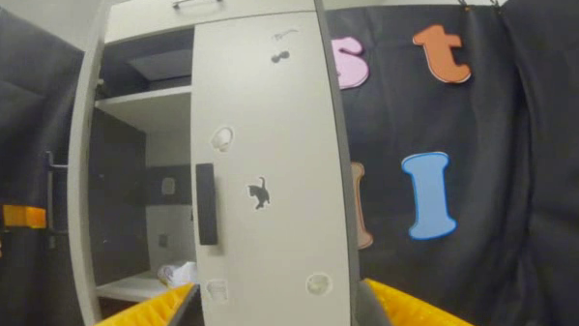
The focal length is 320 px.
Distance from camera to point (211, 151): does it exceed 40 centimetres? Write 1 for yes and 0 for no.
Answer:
1
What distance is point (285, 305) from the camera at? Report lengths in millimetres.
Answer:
473 millimetres.
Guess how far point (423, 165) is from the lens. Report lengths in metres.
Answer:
0.983 metres.
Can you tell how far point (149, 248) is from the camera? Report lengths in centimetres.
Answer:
78.7 centimetres.
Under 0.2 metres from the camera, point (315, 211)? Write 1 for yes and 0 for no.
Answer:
0
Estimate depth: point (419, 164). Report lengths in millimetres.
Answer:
986 millimetres.
